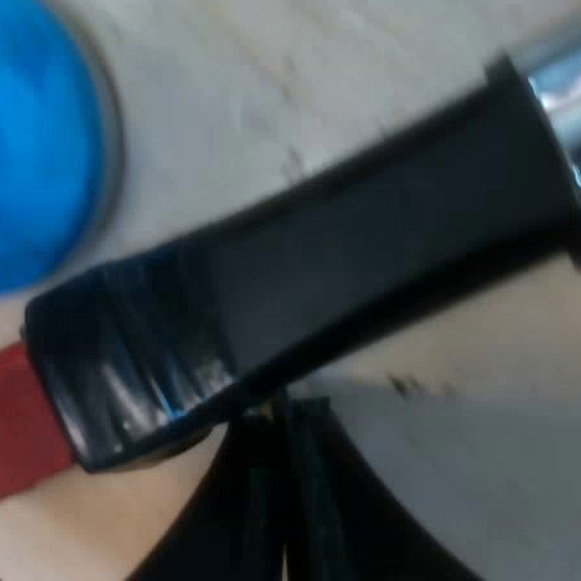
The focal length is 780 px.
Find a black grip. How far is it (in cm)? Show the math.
Pixel: (175, 336)
Endpoints: (53, 397), (558, 152)
Apparent size = √((558 - 53)² + (397 - 152)²) = 561 px
Physical size ≈ 6.8 cm
Depth = focal length · physical size / apparent size = 780 · 6.8 / 561 = 9.5 cm
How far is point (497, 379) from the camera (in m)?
0.109
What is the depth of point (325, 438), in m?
0.101
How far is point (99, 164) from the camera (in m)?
0.119
